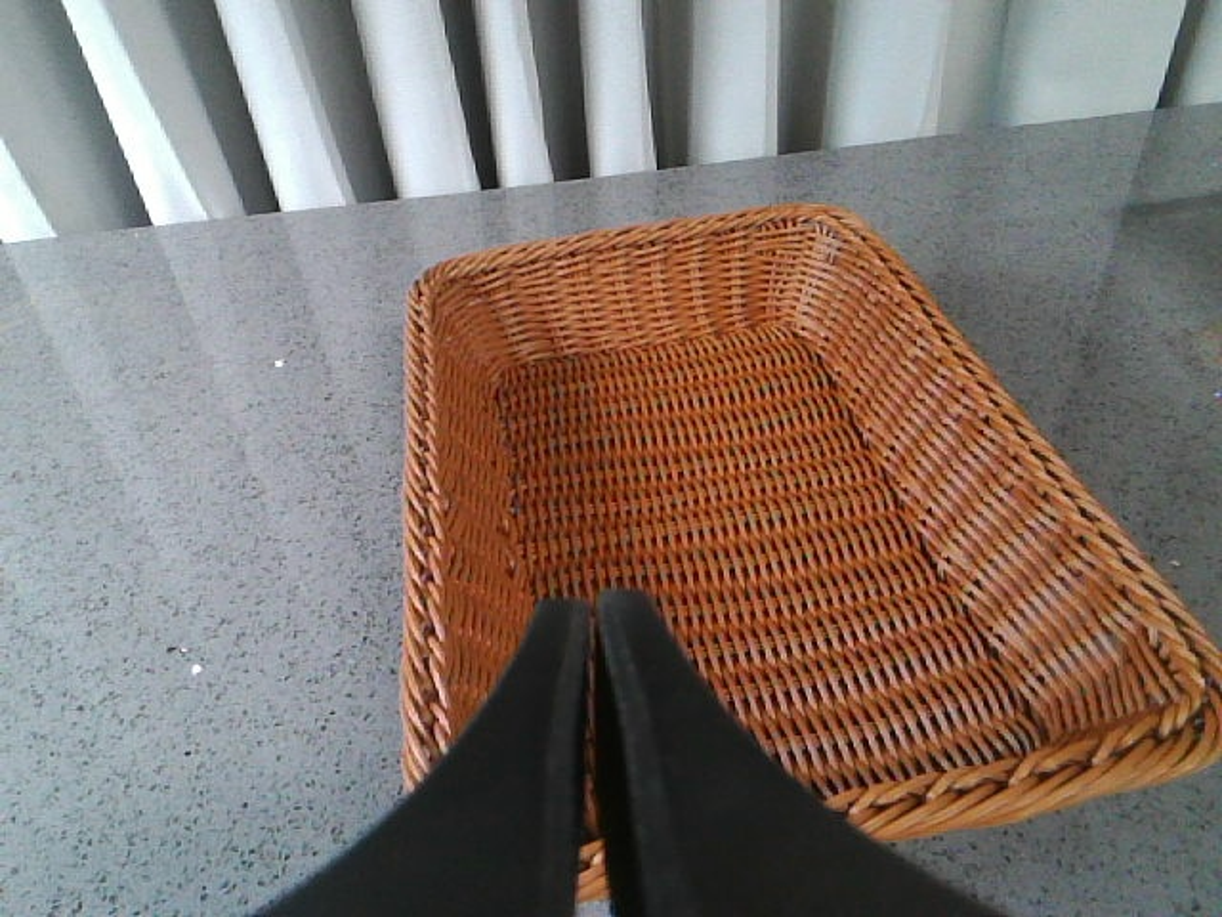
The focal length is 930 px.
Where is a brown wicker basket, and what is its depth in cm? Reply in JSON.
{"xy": [728, 415], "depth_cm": 46.0}
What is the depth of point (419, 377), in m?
0.420
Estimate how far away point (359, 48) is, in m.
0.654
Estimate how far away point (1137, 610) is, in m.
0.300
